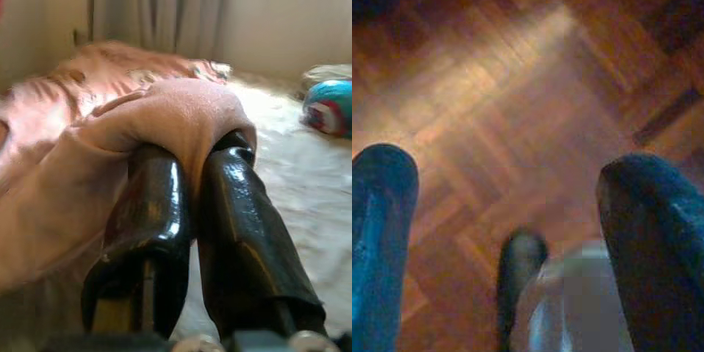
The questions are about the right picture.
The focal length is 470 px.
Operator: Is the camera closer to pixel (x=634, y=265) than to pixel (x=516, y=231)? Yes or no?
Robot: Yes
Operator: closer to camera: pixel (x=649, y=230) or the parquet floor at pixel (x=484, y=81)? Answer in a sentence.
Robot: It's pixel (x=649, y=230).
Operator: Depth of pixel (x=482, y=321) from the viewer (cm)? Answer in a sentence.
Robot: I'd estimate 64.8 centimetres.
